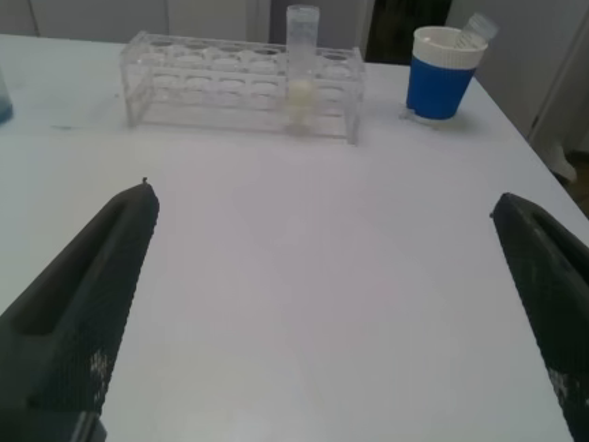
[request] Jaw opening for the cup @ (445, 63) in centimeters?
[reply] 6.4 cm
[request] Please tell me how long the cup @ (445, 63) is. I need it in centimeters.
[reply] 10.1 cm
[request] Where along the depth axis is the test tube @ (301, 14), counting from the camera in centimeters?
[reply] 40.6 cm
